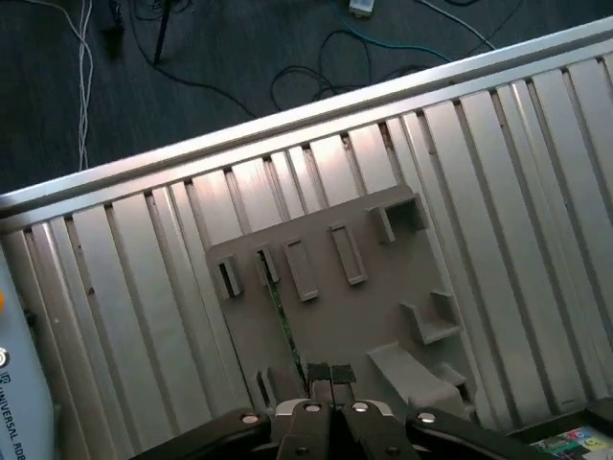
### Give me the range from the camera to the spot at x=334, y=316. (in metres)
0.359

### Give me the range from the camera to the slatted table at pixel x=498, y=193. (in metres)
0.377

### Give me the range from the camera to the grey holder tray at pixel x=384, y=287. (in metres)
0.362

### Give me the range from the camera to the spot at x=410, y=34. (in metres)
1.250

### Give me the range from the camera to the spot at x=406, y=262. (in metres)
0.364

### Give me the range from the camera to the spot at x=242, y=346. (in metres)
0.357

